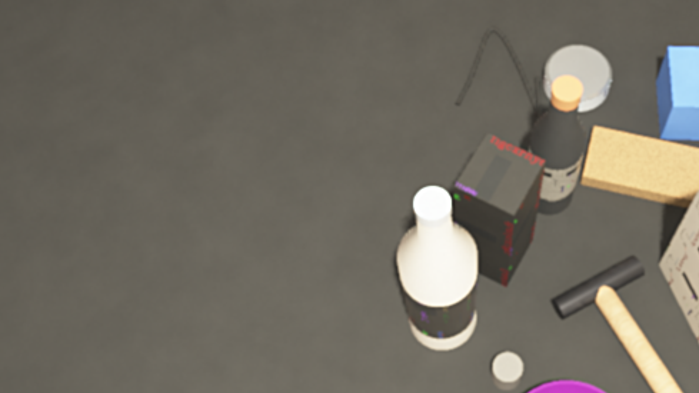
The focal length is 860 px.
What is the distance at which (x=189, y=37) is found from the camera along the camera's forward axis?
120.2cm

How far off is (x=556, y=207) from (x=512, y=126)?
13.4 cm

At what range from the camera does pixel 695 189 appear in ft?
3.232

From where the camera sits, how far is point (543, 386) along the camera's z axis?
0.888 m

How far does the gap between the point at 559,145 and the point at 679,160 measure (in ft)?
0.715

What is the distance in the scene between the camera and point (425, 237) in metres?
0.746

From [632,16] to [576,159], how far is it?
0.335 meters

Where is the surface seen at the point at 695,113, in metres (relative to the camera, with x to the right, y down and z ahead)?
(0.412, -0.100, 0.986)

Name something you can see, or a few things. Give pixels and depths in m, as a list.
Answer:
- cylinder [506, 370]: 0.906 m
- box [646, 167]: 1.006 m
- bottle [438, 273]: 0.782 m

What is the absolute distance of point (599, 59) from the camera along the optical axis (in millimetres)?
1068

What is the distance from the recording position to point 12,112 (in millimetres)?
1180

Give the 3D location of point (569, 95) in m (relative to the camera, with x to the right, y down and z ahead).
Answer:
(0.215, -0.100, 0.824)

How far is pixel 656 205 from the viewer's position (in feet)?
3.304

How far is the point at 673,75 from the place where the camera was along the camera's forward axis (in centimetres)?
99.5
